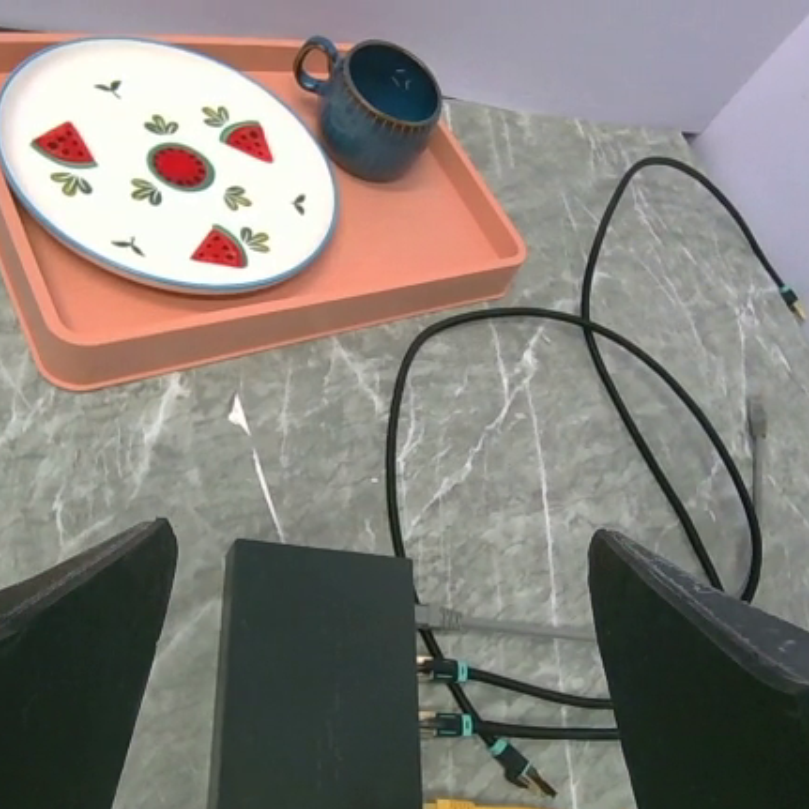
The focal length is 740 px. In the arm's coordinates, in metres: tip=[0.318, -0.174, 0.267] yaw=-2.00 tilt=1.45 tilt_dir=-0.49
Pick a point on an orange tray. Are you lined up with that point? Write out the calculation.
Orange tray: pixel (425, 243)
Going straight down, the gripper lands at: (178, 745)
Gap right in the image ≈ 0.114 m
Gap up in the image ≈ 0.359 m
Image right, in the arm's axes = (cos(yaw), sin(yaw)) = (cos(-2.00), sin(-2.00)) = (-0.416, -0.909)
Image up, in the arm's axes = (-sin(yaw), cos(yaw)) = (0.909, -0.416)
Move = gap right × image right + gap up × image up = 0.114 × (-0.416, -0.909) + 0.359 × (0.909, -0.416) = (0.279, -0.253) m
Target = tip + move = (0.318, -0.174) + (0.279, -0.253) = (0.597, -0.427) m
Length of the move = √(0.279² + (-0.253)²) = 0.377 m
Lined up (within 0.02 m)? 0.377 ≥ 0.02, so no
